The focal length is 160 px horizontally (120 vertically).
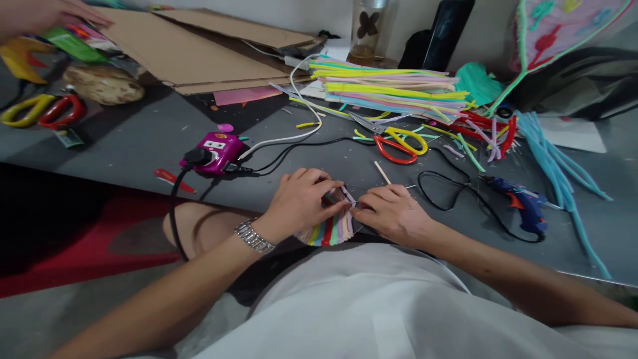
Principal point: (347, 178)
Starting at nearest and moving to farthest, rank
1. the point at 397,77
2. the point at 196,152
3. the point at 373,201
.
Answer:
1. the point at 373,201
2. the point at 196,152
3. the point at 397,77

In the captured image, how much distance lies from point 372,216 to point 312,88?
1.343ft

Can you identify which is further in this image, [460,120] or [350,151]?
[460,120]

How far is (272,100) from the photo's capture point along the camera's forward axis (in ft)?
1.26

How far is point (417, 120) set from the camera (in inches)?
15.24

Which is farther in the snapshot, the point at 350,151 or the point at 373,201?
the point at 350,151

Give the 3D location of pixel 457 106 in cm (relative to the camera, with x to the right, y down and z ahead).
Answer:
(23.5, -20.4, 34.7)

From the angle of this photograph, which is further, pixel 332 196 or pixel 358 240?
pixel 358 240

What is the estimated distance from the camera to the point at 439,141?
368 mm

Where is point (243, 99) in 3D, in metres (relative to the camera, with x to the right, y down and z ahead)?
(-0.238, -0.241, 0.372)

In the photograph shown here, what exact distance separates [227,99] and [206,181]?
10.06 inches

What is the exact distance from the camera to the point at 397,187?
24.2 centimetres

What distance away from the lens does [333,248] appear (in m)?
0.30

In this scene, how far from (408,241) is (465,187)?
207 millimetres

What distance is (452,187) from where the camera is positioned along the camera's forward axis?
31.7cm

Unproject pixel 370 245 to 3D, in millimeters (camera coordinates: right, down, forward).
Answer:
(42, 164, 299)

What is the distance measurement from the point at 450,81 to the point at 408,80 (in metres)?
0.10

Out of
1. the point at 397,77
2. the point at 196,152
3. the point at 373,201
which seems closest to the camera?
the point at 373,201

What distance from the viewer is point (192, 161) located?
0.842ft

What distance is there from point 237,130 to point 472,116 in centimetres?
53.7

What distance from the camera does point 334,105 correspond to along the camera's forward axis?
38.8 centimetres

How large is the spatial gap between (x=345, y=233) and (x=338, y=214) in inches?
1.61

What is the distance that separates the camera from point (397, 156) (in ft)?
1.10
